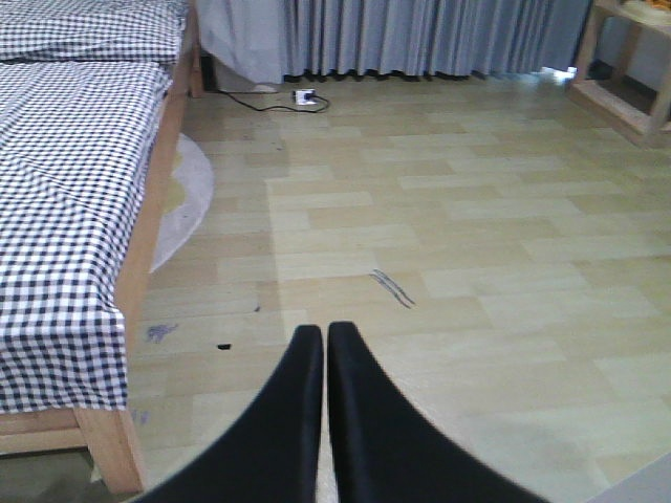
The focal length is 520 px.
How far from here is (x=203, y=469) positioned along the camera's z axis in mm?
65

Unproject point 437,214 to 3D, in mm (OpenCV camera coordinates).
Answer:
(364, -49, 1662)

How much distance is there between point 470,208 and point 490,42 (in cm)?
169.2

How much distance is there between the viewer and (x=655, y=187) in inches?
83.32

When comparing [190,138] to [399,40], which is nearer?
[190,138]

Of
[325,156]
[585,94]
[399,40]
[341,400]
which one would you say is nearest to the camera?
[341,400]

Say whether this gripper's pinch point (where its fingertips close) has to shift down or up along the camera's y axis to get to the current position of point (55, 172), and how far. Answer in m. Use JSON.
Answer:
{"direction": "up", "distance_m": 0.144}

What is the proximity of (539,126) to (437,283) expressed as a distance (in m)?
1.58

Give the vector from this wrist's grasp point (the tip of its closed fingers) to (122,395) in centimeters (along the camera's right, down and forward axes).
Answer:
(-31.8, 23.2, 70.3)

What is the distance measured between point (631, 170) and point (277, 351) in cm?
184.4

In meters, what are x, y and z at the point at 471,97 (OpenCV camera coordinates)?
(0.710, -0.636, 2.513)

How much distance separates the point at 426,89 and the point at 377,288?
1.82 m

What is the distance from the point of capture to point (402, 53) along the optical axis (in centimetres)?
302.4

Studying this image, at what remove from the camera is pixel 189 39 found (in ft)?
7.63

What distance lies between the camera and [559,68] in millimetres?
3190

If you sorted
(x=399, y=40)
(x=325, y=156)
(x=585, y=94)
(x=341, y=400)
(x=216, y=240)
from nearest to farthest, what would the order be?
(x=341, y=400), (x=216, y=240), (x=325, y=156), (x=585, y=94), (x=399, y=40)

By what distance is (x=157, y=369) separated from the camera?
1.12 m

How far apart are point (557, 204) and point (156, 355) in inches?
61.12

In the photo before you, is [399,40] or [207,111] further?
[399,40]

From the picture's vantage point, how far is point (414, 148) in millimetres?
2048

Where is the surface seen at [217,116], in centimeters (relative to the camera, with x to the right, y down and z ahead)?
(-45.1, -47.9, 220.4)

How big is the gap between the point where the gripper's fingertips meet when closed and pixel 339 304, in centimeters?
118.9

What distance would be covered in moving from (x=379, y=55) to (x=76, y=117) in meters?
2.11

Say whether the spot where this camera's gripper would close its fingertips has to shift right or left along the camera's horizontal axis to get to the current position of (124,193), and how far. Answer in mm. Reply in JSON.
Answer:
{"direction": "left", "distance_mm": 326}

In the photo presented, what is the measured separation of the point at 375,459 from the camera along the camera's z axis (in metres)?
0.07

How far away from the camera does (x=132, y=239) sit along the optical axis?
953mm

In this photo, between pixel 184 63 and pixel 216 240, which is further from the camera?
pixel 184 63
